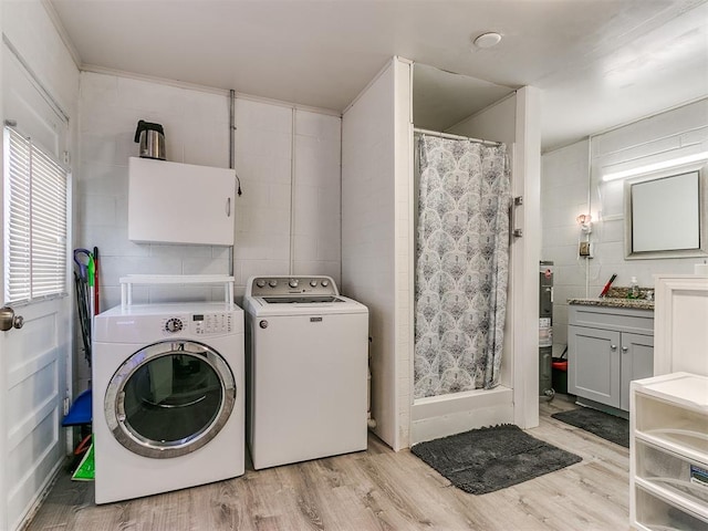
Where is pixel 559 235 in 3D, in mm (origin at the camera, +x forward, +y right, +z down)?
(3904, 2142, -318)

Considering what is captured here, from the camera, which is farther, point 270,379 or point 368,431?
point 368,431

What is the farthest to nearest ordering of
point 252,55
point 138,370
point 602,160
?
point 602,160 → point 252,55 → point 138,370

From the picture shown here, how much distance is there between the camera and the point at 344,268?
3074 mm

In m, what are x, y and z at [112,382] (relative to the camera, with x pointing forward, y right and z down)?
(1.78, -1.15, 0.56)

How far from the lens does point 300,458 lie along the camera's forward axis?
7.14 ft

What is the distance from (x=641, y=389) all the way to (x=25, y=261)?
269 cm

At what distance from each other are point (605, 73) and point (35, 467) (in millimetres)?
3952

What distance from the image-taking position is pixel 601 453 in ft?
7.57

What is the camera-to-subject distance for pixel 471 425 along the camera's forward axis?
2.55 meters

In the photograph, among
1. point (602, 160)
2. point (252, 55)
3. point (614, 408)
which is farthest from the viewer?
point (602, 160)

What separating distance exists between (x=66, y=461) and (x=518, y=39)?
351 centimetres

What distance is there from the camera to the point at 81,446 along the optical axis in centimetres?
214

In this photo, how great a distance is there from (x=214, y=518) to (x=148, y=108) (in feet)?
8.38

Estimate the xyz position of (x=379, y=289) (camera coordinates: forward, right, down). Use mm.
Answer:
(2512, 175, 160)

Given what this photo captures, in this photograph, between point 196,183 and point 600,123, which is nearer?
point 196,183

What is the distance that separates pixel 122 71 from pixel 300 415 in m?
2.54

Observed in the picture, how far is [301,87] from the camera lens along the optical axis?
2752mm

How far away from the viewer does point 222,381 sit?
199 cm

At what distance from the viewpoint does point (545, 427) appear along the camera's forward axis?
2.69 meters

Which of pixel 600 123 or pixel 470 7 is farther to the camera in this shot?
pixel 600 123

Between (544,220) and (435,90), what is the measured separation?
2.13 meters

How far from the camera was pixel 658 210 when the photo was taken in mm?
3057
